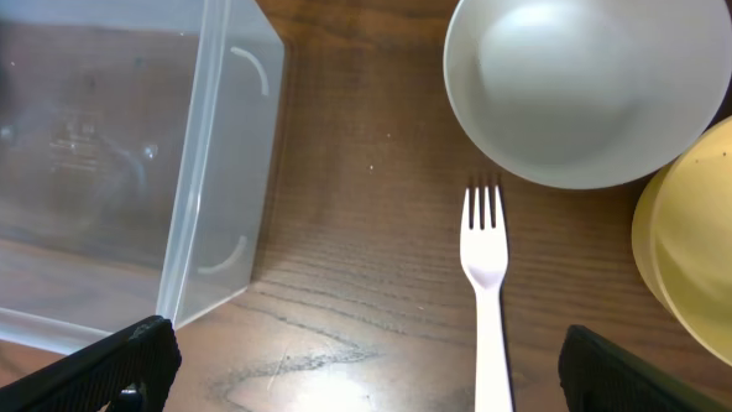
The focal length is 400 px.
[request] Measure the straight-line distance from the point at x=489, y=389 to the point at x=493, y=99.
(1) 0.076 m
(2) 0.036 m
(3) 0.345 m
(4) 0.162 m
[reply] 4
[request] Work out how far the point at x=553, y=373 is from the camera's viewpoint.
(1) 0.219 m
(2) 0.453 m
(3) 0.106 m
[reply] 1
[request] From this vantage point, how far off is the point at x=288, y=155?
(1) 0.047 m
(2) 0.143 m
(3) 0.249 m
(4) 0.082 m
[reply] 3
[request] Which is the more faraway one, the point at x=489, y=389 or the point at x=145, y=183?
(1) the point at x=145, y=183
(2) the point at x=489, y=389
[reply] 1
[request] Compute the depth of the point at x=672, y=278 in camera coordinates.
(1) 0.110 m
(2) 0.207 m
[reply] 2
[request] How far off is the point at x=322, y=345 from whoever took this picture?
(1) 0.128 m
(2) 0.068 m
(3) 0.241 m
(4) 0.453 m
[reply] 3
